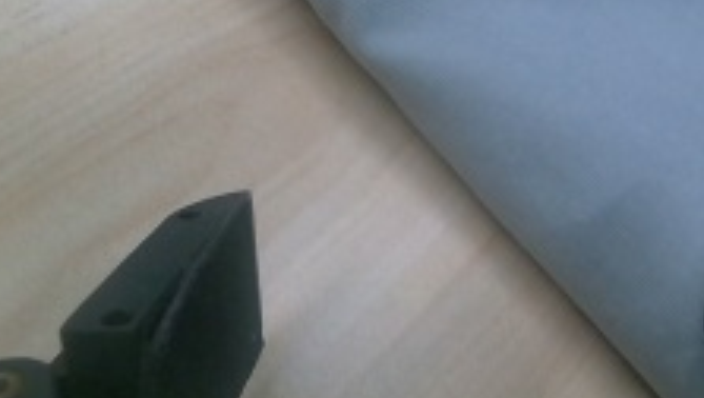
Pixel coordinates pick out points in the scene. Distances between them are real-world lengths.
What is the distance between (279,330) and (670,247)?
0.070 m

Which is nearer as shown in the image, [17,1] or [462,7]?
[462,7]

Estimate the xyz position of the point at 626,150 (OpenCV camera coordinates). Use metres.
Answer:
(0.049, -0.009, 0.117)

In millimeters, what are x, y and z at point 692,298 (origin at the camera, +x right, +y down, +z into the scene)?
(53, 15, 101)

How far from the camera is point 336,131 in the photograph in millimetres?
149

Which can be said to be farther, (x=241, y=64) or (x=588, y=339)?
(x=241, y=64)

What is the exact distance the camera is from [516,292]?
13.3 centimetres

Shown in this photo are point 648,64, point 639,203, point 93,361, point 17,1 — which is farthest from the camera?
point 17,1

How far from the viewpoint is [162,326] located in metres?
0.071

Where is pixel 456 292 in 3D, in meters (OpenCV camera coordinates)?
(0.021, 0.018, 0.133)

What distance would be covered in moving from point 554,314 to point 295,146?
0.063m

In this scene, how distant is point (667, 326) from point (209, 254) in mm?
69

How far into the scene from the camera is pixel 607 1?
148 mm

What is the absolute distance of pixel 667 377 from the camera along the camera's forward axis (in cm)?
10.4

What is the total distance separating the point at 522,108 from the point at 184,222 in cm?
6.4

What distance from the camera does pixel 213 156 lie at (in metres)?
0.145

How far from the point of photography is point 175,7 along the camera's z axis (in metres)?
0.163

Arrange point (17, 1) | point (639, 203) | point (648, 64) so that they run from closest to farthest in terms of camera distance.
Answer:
point (639, 203)
point (648, 64)
point (17, 1)

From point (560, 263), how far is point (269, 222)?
0.186ft

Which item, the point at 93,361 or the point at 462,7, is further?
the point at 462,7

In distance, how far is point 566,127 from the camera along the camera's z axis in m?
0.119

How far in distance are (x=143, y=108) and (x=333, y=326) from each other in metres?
0.062

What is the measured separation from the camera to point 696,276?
10.3 centimetres
